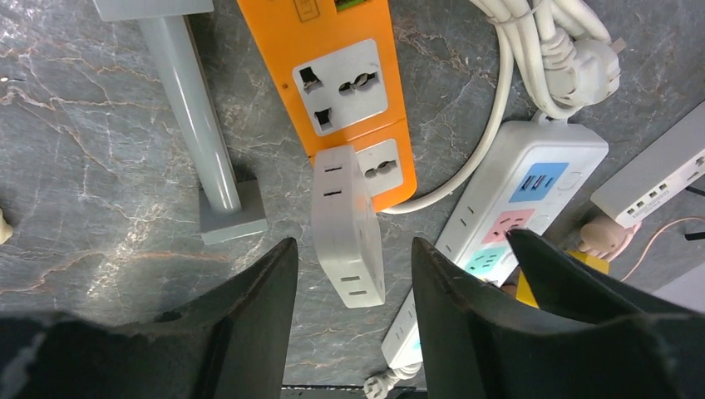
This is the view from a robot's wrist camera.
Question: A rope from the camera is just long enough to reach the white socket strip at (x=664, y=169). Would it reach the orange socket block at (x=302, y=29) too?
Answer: yes

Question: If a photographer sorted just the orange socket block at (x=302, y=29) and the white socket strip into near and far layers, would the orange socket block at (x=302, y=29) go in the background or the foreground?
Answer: the foreground

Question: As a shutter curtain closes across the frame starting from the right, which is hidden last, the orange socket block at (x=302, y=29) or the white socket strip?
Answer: the orange socket block

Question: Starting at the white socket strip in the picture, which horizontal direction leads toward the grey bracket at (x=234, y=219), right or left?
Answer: left

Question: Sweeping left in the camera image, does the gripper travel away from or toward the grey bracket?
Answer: toward

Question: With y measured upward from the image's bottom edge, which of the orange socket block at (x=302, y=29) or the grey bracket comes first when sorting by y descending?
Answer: the orange socket block

